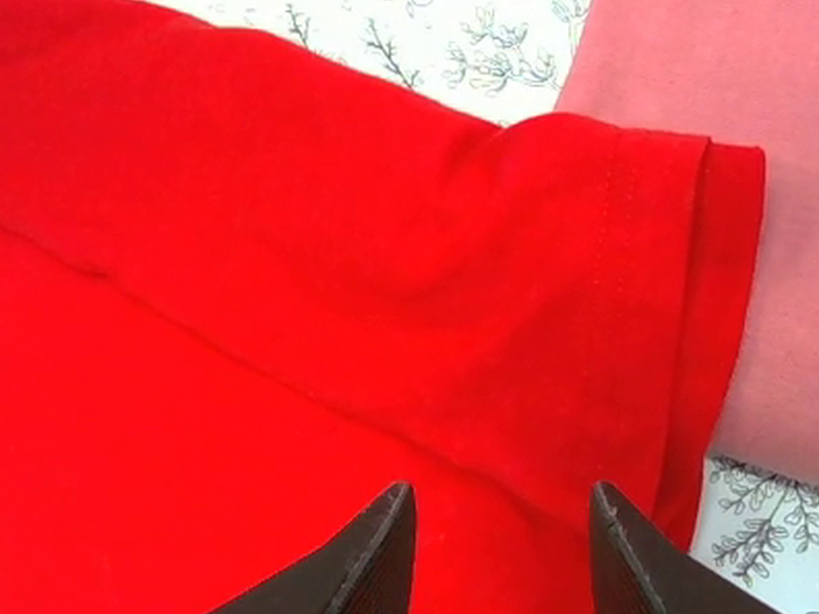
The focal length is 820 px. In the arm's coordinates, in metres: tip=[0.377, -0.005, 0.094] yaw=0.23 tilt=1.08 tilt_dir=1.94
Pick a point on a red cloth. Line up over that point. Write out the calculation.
Red cloth: pixel (191, 284)
Going straight down, the gripper lands at: (559, 517)
Error right in the picture ≈ -0.124 m
Error up in the picture ≈ 0.077 m
Picture right, in the arm's axes = (cos(yaw), sin(yaw)) = (cos(0.23), sin(0.23)) = (0.974, 0.228)
Picture up, in the arm's axes = (-sin(yaw), cos(yaw)) = (-0.228, 0.974)
Move = error right · picture right + error up · picture up = -0.124 · (0.974, 0.228) + 0.077 · (-0.228, 0.974) = (-0.138, 0.047) m
Goal = tip + move = (0.377, -0.005) + (-0.138, 0.047) = (0.239, 0.042) m
Length of the move = √((-0.138)² + 0.047²) = 0.146 m
Already lined up (within 0.02 m)? 0.146 ≥ 0.02, so no
